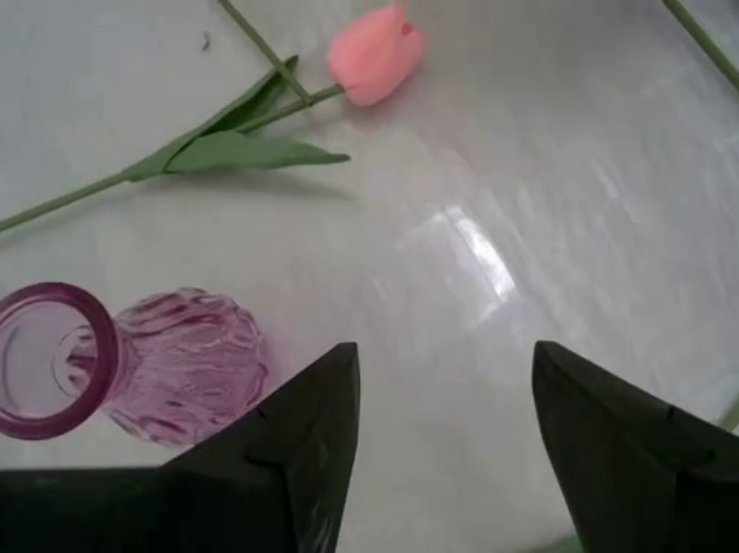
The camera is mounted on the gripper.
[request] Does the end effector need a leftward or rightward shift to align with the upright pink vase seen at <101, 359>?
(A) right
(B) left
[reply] (B) left
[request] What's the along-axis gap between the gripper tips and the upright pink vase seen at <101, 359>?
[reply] 0.008 m
